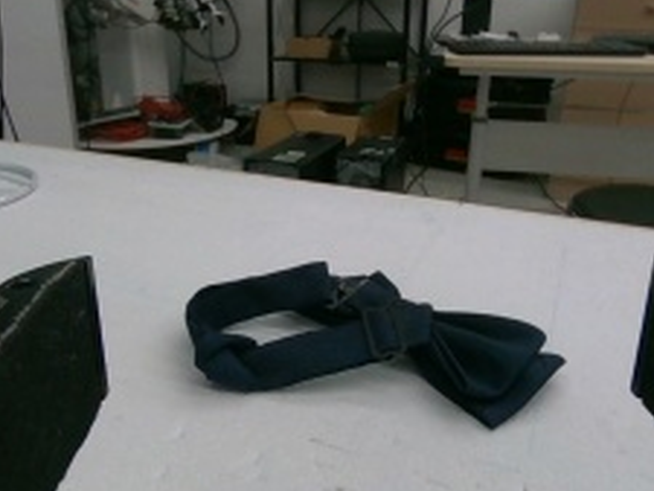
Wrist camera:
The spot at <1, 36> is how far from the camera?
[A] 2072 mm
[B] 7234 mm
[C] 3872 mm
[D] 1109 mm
A
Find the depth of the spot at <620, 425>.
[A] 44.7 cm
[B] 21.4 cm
B
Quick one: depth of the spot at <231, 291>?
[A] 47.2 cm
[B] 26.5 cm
B
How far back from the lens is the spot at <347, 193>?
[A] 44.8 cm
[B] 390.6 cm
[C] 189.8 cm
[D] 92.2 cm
A
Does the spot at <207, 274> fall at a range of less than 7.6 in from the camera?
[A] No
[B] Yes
A
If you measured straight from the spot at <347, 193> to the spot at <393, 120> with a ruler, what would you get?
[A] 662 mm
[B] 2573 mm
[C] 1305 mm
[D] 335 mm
B
